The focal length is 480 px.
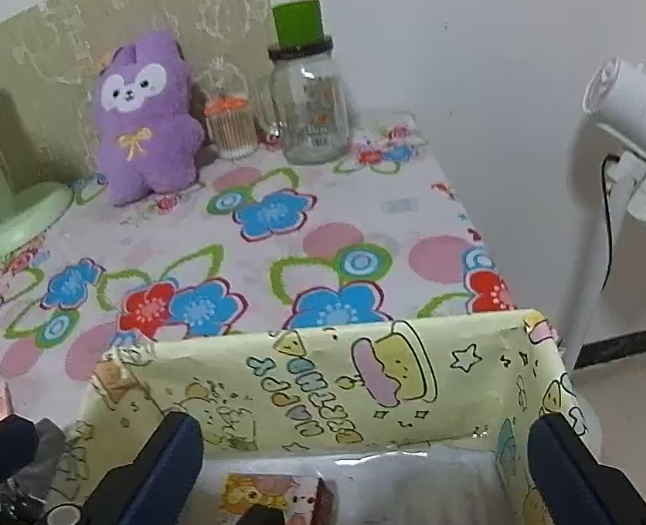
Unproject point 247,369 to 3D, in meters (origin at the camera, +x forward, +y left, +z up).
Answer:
(0.196, 0.032, -0.045)

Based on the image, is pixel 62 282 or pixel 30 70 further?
pixel 30 70

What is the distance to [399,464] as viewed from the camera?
224mm

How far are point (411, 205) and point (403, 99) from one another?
0.897 ft

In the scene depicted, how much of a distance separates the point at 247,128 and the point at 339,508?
1.589ft

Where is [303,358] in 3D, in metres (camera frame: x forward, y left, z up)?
(0.194, 0.008, -0.039)

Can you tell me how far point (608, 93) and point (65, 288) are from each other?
0.655 m

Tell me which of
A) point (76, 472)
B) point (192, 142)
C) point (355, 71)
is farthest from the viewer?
point (355, 71)

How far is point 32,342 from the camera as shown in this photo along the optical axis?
0.375 metres

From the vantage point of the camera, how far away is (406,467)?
222mm

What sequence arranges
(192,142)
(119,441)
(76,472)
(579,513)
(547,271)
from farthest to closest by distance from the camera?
(547,271)
(192,142)
(119,441)
(76,472)
(579,513)

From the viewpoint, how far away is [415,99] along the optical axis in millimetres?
647

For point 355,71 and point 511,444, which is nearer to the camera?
point 511,444

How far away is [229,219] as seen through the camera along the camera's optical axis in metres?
0.478

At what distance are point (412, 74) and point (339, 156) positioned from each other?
0.191m

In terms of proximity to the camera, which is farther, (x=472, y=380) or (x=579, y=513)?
(x=472, y=380)

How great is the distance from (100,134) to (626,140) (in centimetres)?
67.6

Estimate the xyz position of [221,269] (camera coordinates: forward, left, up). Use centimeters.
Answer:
(40.9, 8.9, -0.6)

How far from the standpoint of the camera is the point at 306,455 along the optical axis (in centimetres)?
22.8

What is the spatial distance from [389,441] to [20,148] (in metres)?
0.719

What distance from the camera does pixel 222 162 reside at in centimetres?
59.8

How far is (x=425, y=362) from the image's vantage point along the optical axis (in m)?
0.190

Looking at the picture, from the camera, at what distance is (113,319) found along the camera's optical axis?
37.9cm
